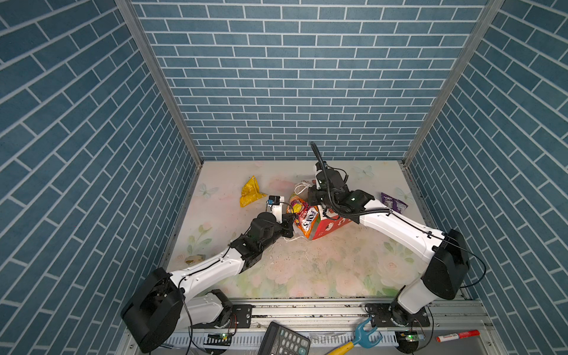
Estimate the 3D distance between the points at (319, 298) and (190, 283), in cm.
52.7
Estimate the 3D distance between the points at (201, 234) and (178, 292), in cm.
56.5
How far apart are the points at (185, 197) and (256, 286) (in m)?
0.627
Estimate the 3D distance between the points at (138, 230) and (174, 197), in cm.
27.3
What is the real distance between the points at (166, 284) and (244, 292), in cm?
41.1
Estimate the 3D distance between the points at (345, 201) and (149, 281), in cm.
47.8
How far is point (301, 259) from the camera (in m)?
0.890
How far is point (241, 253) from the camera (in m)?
0.595
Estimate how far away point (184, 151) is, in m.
1.143
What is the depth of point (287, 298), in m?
0.818
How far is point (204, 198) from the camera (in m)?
1.089
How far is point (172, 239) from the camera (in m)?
1.003
